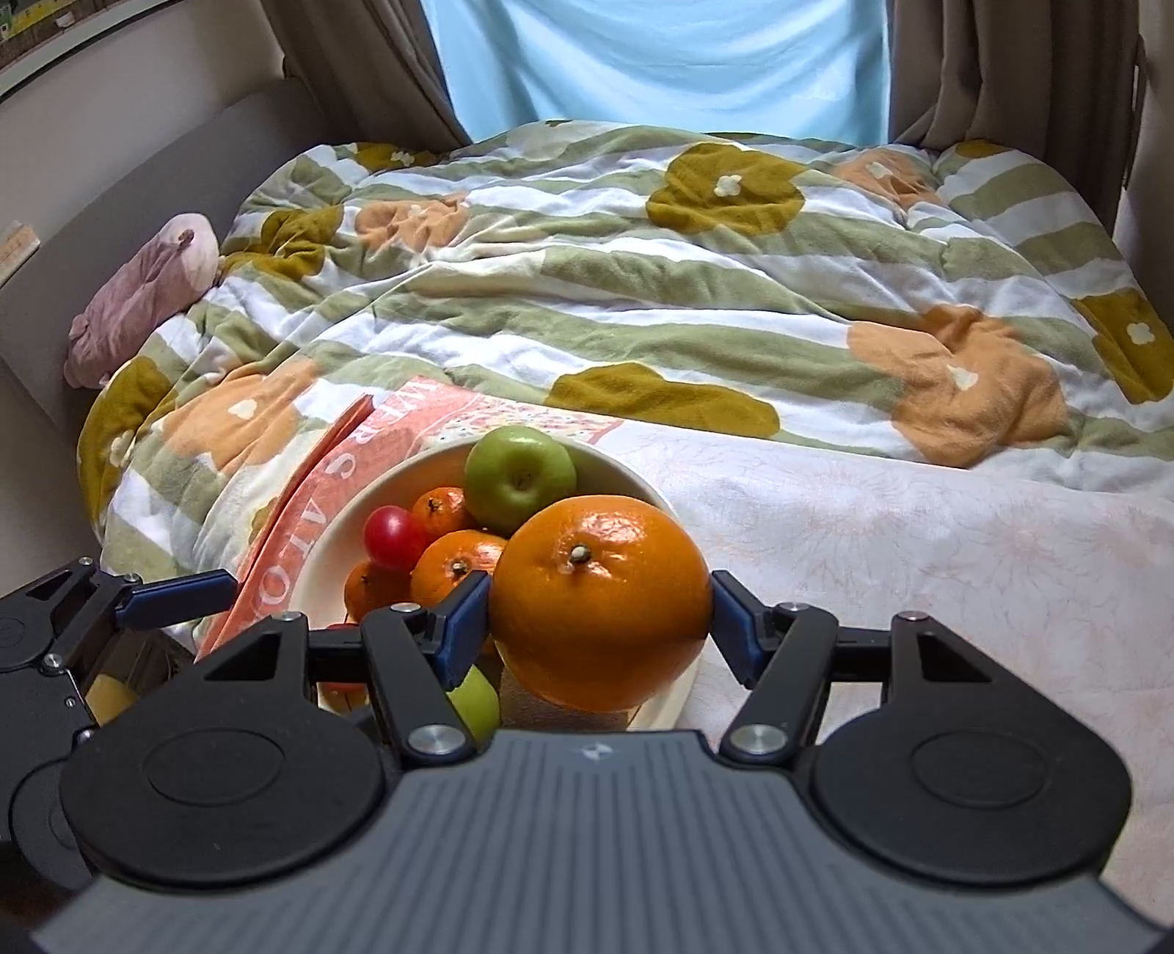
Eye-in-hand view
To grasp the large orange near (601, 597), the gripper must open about 51 millimetres.
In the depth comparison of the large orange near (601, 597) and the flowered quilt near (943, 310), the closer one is the large orange.
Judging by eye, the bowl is 249 millimetres from the camera.
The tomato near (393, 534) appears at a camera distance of 233 millimetres.
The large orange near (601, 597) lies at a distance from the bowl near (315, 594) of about 201 millimetres.
